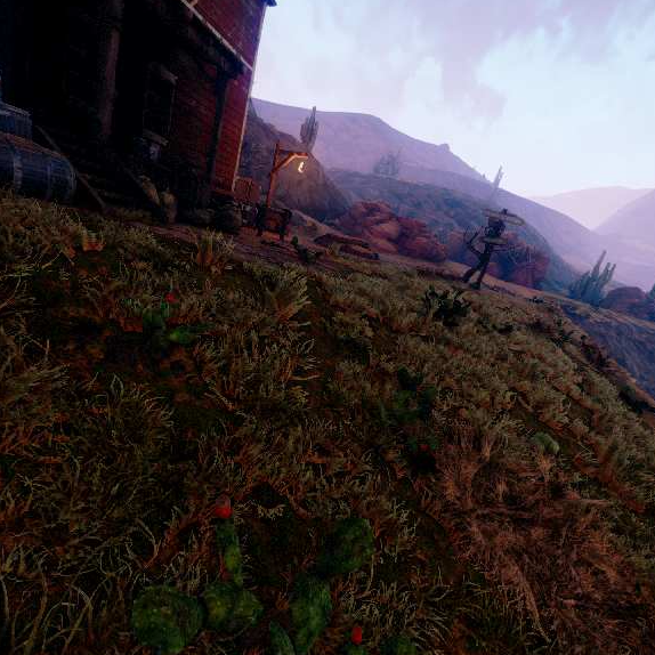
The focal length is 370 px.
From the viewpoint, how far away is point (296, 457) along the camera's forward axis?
200 cm

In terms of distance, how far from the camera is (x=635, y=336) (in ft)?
104

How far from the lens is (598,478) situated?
12.0ft

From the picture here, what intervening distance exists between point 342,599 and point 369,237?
27712 millimetres

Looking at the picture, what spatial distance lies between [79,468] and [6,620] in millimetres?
490

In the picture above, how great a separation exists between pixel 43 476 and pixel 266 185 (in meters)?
29.7

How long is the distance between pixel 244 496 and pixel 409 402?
1901mm

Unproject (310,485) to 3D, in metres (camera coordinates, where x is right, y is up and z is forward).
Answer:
(-0.09, -0.83, 1.90)

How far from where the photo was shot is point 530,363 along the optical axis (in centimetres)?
524

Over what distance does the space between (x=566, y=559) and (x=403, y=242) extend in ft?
92.3

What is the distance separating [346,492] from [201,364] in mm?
1102

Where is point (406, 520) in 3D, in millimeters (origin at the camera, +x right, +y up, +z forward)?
(453, -1108, 2069)

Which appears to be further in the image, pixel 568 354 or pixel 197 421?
pixel 568 354

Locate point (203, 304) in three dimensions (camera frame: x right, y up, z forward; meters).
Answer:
(-0.93, 0.18, 2.75)

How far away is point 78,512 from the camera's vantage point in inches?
48.4

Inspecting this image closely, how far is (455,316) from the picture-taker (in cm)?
640

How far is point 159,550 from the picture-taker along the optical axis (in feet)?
4.25

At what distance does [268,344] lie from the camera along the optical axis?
2.98 meters

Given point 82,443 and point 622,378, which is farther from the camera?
point 622,378

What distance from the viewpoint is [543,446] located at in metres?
3.52

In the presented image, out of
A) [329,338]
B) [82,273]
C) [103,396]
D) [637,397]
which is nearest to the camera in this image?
[103,396]

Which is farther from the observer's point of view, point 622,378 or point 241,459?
point 622,378

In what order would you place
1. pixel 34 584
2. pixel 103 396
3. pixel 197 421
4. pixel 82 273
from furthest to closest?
pixel 82 273, pixel 197 421, pixel 103 396, pixel 34 584
